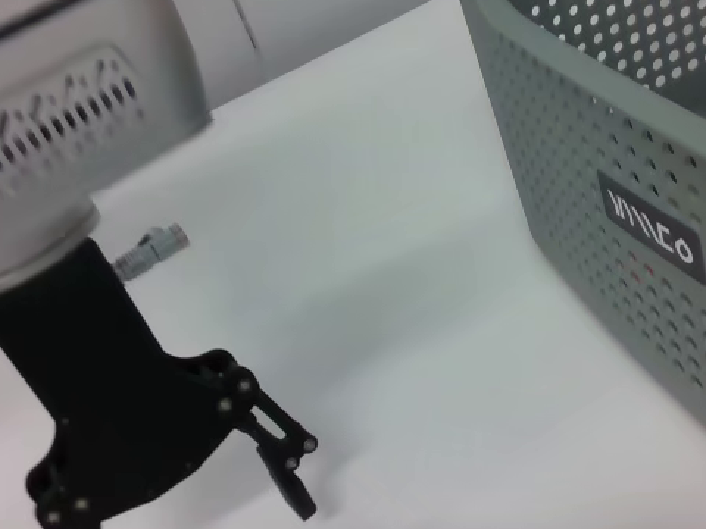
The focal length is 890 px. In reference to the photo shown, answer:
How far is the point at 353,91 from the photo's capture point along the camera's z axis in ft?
2.206

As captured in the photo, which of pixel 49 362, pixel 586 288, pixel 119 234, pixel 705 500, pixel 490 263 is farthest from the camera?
pixel 119 234

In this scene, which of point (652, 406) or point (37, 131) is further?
point (652, 406)

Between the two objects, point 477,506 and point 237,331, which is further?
point 237,331

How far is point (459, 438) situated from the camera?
391mm

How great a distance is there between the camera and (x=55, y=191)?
0.245 meters

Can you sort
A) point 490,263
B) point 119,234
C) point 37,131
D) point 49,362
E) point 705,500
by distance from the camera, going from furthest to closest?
point 119,234, point 490,263, point 705,500, point 49,362, point 37,131

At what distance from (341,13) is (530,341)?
0.453 m

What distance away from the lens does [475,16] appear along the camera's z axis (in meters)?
0.359

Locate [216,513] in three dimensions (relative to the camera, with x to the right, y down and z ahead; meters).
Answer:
(-0.062, 0.114, 0.408)

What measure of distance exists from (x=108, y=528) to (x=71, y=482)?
140mm

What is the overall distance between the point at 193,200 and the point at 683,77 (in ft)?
1.088

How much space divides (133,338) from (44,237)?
0.048 metres

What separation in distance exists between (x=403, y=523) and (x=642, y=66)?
0.271 metres

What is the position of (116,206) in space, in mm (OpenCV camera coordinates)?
(-176, -43, 667)

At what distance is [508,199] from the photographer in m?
0.507

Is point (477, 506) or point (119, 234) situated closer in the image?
point (477, 506)

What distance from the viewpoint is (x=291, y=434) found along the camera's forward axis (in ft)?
1.208

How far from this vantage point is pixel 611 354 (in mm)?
396

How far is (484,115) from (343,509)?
0.298 metres

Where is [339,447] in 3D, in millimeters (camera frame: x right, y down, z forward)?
(-6, 85, 411)

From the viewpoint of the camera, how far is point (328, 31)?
0.786m

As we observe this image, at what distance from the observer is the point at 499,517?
35.5 centimetres
